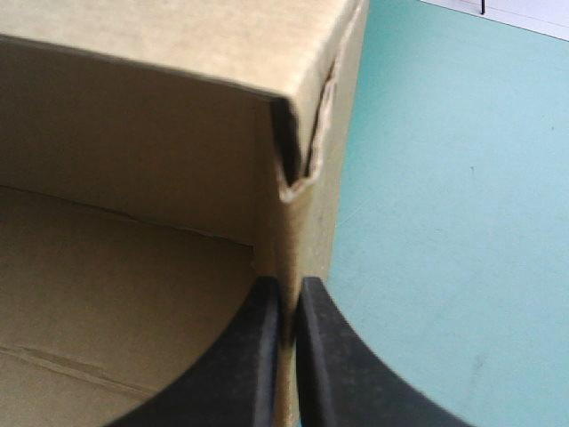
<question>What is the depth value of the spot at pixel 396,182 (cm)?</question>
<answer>About 32.7 centimetres.</answer>
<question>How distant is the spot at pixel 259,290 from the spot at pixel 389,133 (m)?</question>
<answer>My estimate is 0.276 metres.</answer>
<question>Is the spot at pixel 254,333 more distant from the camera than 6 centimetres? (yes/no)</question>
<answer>yes</answer>
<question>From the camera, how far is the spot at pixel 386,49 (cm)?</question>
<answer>The camera is 42.7 centimetres from the spot at pixel 386,49.</answer>
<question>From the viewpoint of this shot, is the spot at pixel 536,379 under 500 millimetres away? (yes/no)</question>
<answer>yes</answer>
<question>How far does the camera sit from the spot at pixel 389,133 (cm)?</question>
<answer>About 35.8 centimetres from the camera.</answer>
